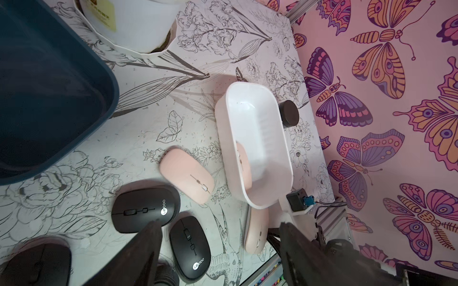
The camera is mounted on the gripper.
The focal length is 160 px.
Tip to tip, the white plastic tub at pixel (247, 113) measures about 244 mm.
